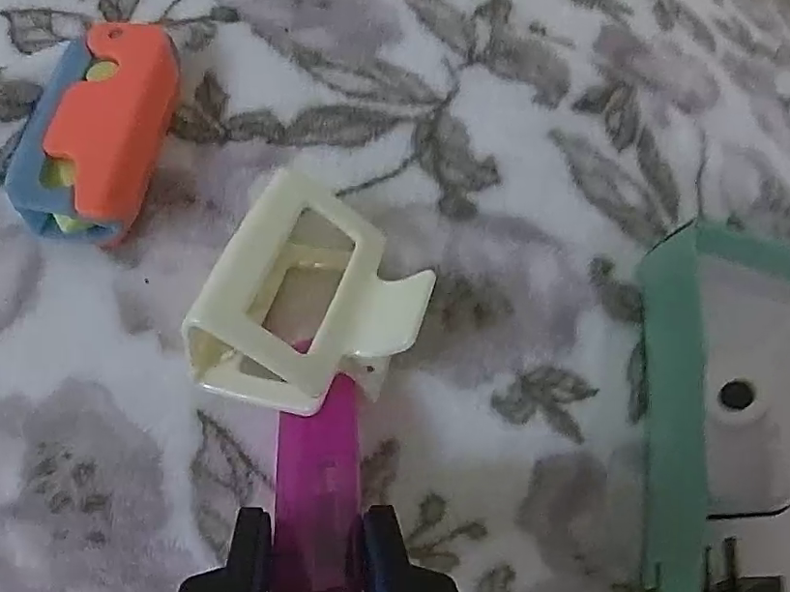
In reality, the cream plastic clip is five centimetres wide.
From the viewpoint of this photo, the cream plastic clip is thirteen centimetres away.
